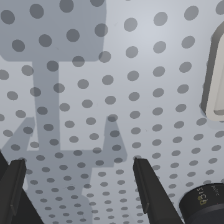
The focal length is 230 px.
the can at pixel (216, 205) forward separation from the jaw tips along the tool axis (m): 0.066
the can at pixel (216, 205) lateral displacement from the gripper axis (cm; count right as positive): 16.7
